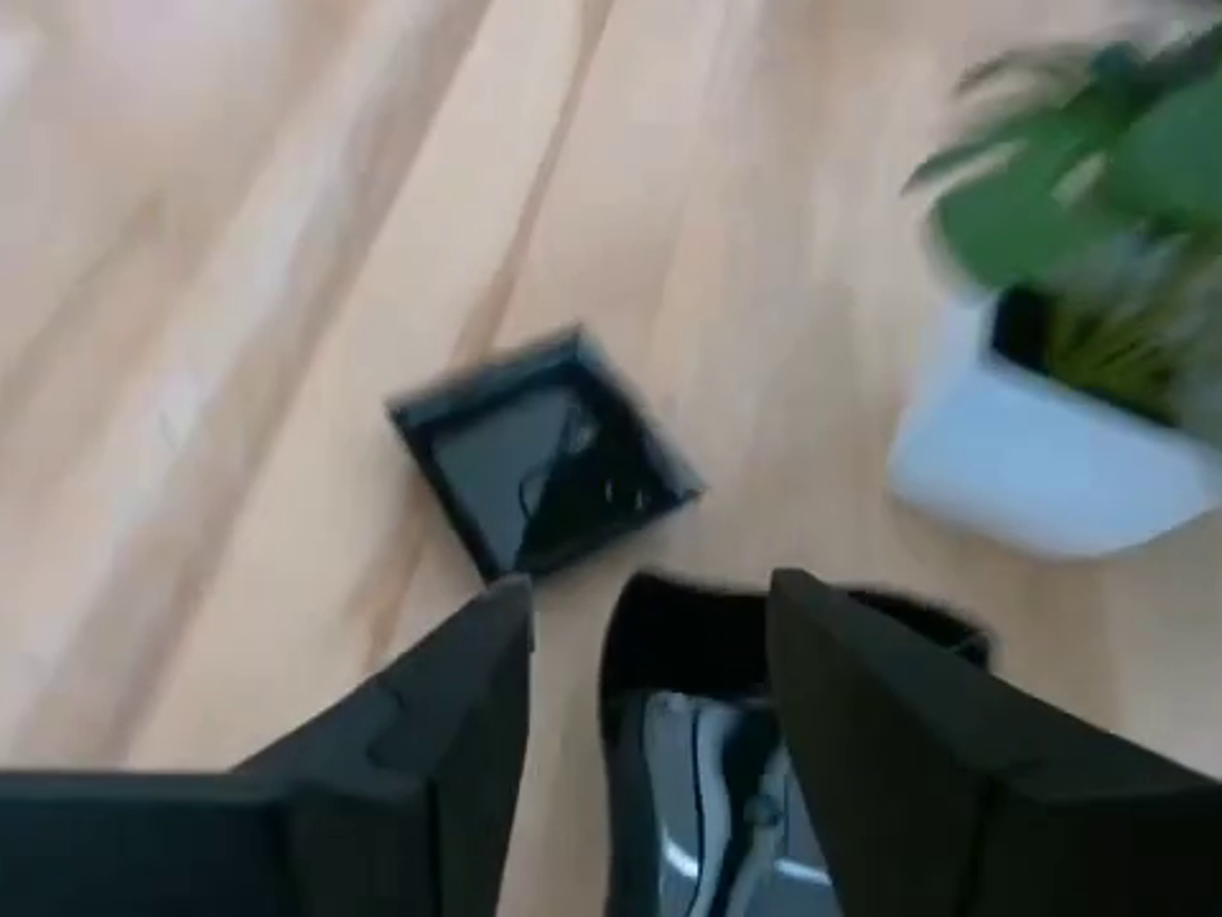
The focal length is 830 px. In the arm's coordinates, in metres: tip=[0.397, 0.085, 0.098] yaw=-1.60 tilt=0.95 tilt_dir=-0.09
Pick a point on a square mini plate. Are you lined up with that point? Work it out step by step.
Square mini plate: at (551, 469)
Spot straight below the gripper: (570, 776)
Gap right in the picture ≈ -0.006 m
Gap up in the picture ≈ 0.076 m
Picture right, in the arm's axes = (cos(yaw), sin(yaw)) = (cos(-1.60), sin(-1.60)) = (-0.029, -1.000)
Picture up, in the arm's axes = (-sin(yaw), cos(yaw)) = (1.000, -0.029)
Move = gap right × picture right + gap up × picture up = -0.006 × (-0.029, -1.000) + 0.076 × (1.000, -0.029) = (0.076, 0.004) m
Goal = tip + move = (0.397, 0.085) + (0.076, 0.004) = (0.473, 0.089) m
Distance to move = √(0.076² + 0.004²) = 0.076 m
Lined up (within 0.02 m)? 0.076 ≥ 0.02, so no
